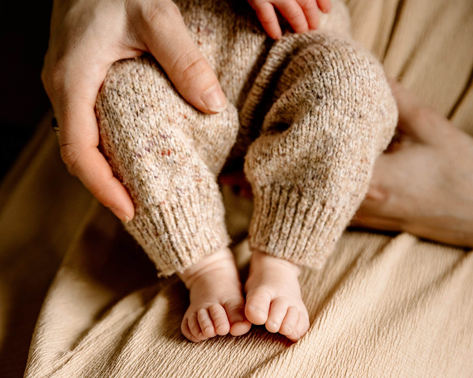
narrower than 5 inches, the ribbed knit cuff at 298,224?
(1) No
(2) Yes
(2)
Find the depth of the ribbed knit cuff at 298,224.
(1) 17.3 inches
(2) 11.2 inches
(2)
